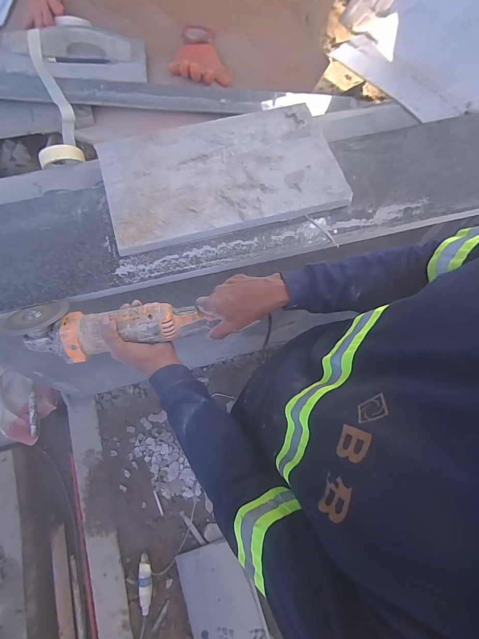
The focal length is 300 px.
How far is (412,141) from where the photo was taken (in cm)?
69.2

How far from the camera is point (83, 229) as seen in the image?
0.525 metres

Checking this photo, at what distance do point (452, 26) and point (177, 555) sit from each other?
177.7 cm

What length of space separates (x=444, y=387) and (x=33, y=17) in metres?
1.057

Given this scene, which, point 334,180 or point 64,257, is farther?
point 334,180

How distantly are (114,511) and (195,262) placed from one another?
46.76 inches

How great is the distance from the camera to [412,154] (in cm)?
67.6

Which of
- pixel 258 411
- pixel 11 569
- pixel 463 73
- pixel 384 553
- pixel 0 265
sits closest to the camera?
pixel 384 553

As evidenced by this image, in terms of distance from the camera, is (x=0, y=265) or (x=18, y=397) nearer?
(x=0, y=265)

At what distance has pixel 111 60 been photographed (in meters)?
0.712

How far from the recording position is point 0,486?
1.094 meters

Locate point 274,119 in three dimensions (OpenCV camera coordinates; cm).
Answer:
(5.4, -37.5, 65.1)

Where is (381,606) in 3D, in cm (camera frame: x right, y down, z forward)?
(6.8, 14.2, 13.8)

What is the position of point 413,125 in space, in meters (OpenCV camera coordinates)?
(0.340, -0.380, 0.720)

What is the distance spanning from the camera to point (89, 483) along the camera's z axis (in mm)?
1126

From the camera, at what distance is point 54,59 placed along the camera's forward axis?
68.1cm

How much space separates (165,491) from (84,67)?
4.554ft

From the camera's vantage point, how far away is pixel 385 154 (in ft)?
2.201

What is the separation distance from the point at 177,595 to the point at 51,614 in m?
0.570

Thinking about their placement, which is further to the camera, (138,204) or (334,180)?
(334,180)

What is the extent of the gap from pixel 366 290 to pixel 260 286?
0.141 meters

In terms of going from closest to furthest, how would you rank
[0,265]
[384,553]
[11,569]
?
[384,553] → [0,265] → [11,569]

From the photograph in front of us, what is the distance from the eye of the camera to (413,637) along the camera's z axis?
0.406 ft
